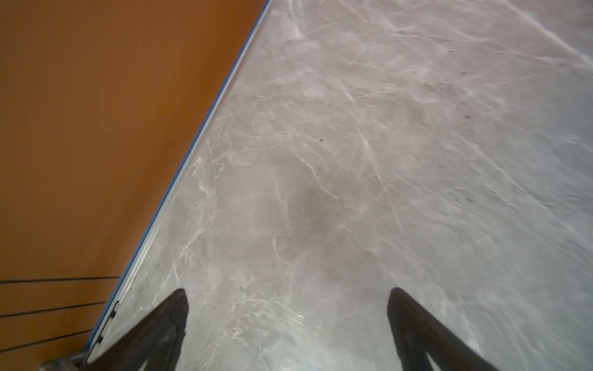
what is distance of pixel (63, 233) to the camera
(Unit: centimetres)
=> ~24.6cm
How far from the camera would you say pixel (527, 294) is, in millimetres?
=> ~156mm
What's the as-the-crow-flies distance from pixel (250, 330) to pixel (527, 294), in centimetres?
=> ~23.1cm
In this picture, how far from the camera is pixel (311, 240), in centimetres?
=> ~21.5cm
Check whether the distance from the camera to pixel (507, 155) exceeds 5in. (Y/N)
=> Y
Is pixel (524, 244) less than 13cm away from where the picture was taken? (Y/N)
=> N
